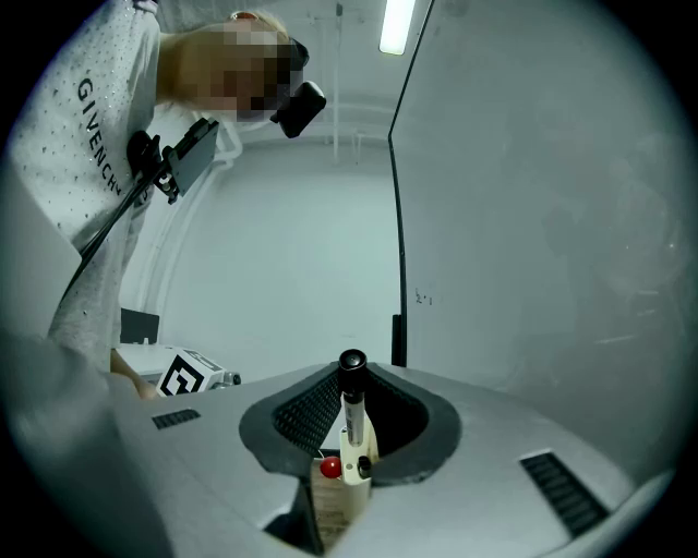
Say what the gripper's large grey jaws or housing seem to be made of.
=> Smooth grey plastic
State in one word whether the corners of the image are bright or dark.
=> Dark
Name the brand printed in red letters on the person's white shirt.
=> The lettering on the shirt is black, not red, and it reads Givenchy.
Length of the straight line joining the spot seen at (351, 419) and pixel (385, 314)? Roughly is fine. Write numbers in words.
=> One hundred fifty-three centimetres.
